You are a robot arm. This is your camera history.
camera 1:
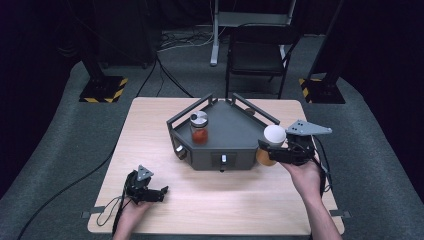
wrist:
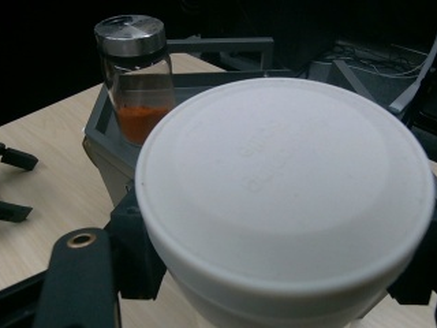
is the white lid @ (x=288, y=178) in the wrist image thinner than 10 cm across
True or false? True
